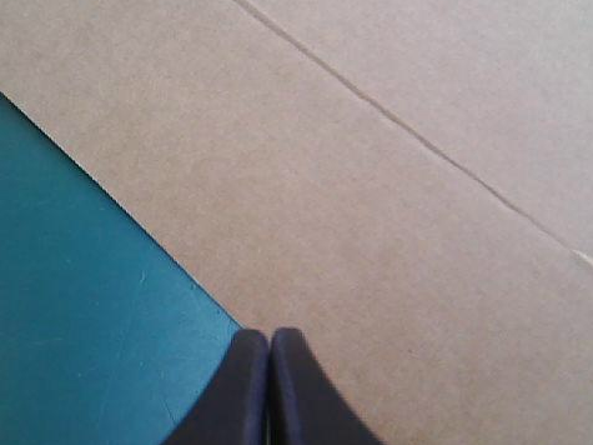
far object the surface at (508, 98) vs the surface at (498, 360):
the surface at (508, 98)
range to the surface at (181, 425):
84 mm
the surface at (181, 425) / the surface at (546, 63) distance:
255 mm
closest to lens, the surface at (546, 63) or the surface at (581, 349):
the surface at (581, 349)
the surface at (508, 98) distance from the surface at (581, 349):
109 mm
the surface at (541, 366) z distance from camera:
233 mm
